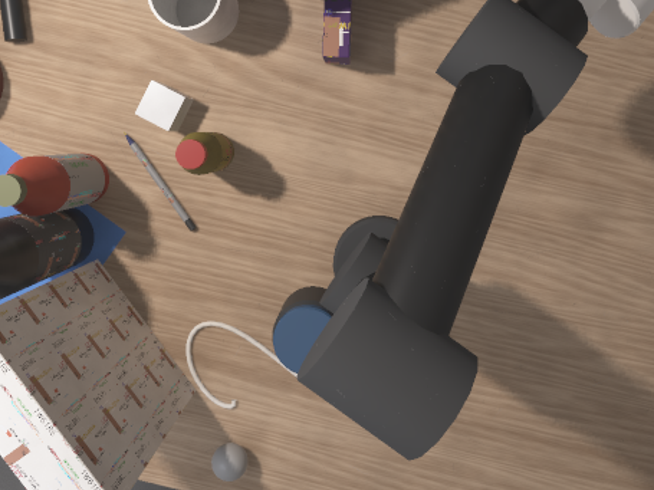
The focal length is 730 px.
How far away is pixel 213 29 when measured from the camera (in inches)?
30.28

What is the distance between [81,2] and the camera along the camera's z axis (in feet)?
2.746

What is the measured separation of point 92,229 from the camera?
2.870ft

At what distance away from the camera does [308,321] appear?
779mm

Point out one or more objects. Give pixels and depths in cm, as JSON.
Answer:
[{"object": "ball", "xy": [229, 461], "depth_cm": 86.8}]

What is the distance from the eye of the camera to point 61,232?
2.592 feet

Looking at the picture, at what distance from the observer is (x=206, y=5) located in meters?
0.827

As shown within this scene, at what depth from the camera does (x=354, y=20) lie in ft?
2.708
